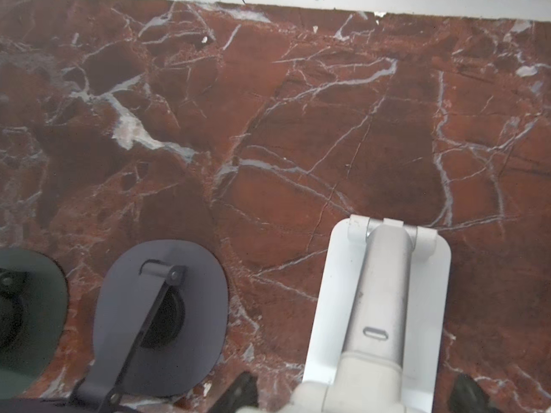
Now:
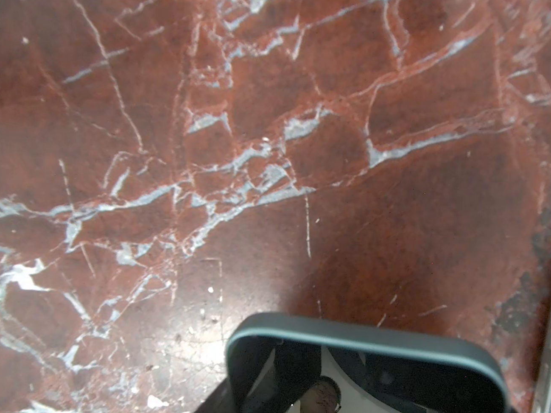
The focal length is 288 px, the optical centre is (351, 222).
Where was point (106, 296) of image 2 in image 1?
out of view
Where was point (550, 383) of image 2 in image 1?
out of view
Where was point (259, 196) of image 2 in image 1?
out of view
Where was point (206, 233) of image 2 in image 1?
out of view
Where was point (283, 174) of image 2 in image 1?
out of view
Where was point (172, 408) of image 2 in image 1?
out of view
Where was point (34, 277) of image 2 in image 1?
out of view
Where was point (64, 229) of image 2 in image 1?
out of view
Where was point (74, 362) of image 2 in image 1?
out of view
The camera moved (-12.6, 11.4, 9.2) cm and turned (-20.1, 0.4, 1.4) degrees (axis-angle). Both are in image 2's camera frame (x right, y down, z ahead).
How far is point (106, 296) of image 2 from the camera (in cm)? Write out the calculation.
Same point in image 1: out of view, so can't triangulate
Estimated depth ≈ 11.6 cm
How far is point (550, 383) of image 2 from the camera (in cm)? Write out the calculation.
Same point in image 1: out of view, so can't triangulate
Estimated depth ≈ 9.9 cm
